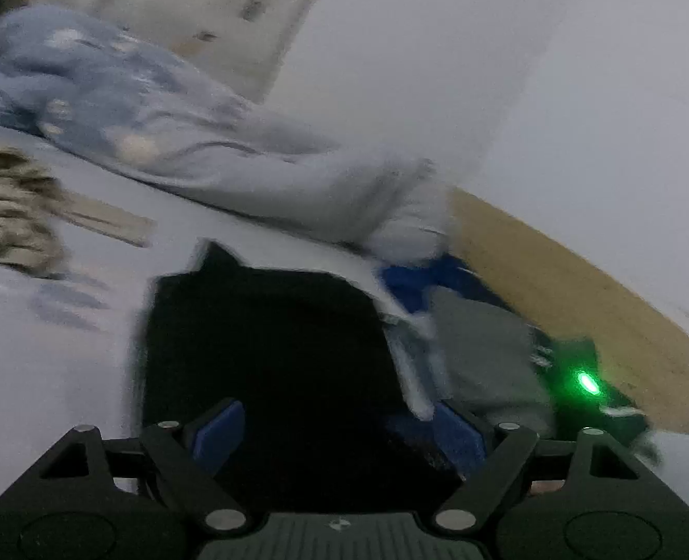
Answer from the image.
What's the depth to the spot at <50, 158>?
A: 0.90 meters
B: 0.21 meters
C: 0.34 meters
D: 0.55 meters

D

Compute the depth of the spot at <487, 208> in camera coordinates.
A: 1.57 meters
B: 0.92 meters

A

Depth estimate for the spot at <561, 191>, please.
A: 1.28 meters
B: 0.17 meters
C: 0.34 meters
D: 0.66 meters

A

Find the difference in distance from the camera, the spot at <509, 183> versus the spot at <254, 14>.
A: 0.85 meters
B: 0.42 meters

B

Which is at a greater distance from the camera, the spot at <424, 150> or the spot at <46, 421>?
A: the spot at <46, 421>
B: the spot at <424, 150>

B

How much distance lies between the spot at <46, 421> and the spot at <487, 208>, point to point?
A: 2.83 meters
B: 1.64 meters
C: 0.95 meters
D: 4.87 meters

B

